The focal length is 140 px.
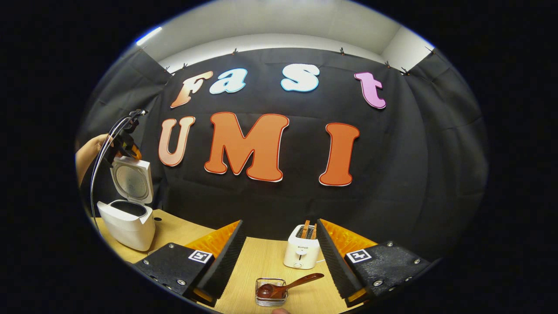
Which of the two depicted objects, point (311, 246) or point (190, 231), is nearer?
point (311, 246)

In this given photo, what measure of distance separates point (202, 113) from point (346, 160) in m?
0.721

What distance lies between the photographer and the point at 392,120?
1.731 ft

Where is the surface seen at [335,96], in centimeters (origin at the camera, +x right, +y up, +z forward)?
(24.8, 33.3, 55.2)

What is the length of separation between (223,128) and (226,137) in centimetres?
4.8

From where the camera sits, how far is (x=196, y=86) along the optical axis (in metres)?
0.610

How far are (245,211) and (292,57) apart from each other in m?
0.951

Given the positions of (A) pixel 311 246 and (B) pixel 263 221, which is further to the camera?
(B) pixel 263 221

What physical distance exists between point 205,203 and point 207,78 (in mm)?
801

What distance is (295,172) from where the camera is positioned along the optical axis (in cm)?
55.4

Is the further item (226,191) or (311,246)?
(226,191)

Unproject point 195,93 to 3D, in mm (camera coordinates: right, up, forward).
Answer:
(-487, 426, 601)

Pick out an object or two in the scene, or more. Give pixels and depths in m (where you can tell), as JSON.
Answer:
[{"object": "wooden spoon", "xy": [290, 284]}, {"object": "white toaster", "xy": [301, 253], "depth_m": 0.352}, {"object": "wire chopstick holder", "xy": [272, 302]}, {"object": "rice cooker", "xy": [128, 213]}]

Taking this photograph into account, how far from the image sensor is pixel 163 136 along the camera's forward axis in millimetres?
595

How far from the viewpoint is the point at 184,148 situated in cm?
57.5

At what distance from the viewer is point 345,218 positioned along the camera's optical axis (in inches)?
21.88

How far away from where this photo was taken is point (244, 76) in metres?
0.590

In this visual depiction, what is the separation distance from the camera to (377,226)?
0.495m
